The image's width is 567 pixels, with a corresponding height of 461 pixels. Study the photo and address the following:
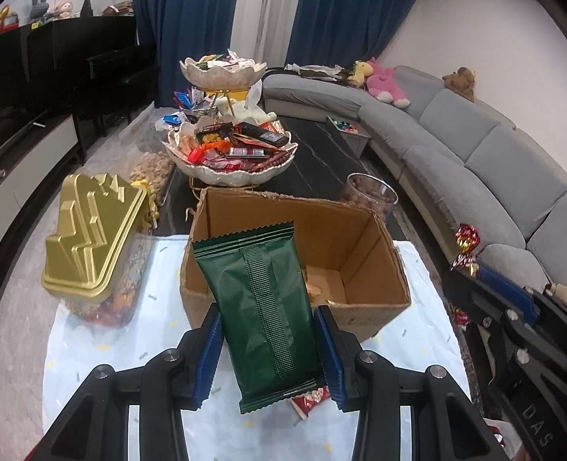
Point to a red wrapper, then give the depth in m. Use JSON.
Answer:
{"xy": [310, 399], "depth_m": 0.252}

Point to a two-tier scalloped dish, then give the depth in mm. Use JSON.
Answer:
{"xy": [233, 175], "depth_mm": 412}

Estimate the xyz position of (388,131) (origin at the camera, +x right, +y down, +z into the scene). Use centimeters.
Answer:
(66.5, -63.1, 133.9)

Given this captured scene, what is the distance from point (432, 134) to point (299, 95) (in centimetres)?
108.9

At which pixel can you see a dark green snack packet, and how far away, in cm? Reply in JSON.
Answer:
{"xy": [261, 308], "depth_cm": 11.1}

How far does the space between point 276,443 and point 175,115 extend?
0.809 metres

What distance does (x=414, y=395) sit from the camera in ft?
0.195

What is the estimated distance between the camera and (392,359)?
1.056 feet

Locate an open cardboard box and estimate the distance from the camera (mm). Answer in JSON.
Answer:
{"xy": [371, 308], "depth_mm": 217}

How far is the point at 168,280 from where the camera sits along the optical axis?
1.155ft

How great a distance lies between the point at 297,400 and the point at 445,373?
0.845ft

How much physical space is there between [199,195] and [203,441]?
0.468 meters

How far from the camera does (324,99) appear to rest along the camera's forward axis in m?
1.643

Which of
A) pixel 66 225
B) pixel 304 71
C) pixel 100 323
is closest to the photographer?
pixel 66 225

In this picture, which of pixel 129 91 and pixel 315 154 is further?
pixel 129 91

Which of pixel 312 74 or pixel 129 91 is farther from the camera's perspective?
pixel 312 74

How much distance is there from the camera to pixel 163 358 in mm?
69

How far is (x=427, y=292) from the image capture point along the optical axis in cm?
42.9

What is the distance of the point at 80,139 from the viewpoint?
1.102 metres

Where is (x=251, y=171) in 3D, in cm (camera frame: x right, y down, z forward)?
(-6.1, -11.6, 46.3)

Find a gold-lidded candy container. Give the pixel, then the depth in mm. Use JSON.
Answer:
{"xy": [91, 233], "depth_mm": 230}

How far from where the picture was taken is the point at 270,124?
22.15 inches
